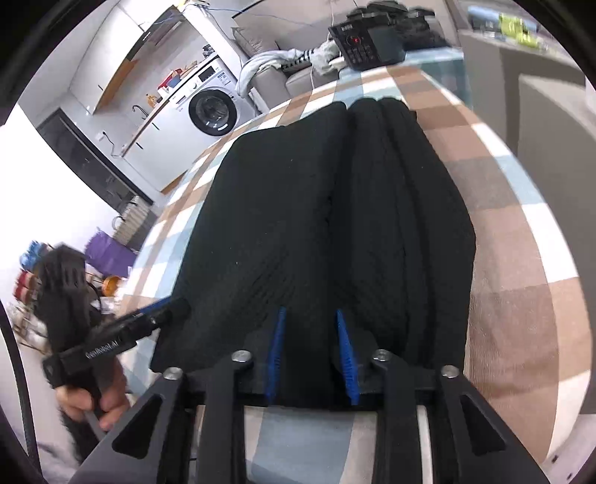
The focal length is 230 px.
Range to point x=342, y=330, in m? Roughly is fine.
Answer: Somewhere near 0.10 meters.
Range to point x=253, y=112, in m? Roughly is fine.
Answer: Somewhere near 1.77 meters.
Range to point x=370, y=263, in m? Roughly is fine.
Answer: Somewhere near 0.13 meters.
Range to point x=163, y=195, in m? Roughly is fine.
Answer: Somewhere near 2.78 meters.
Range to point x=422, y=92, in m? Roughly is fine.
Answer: Somewhere near 0.27 meters.
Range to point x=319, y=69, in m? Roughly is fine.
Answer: Somewhere near 1.21 meters.
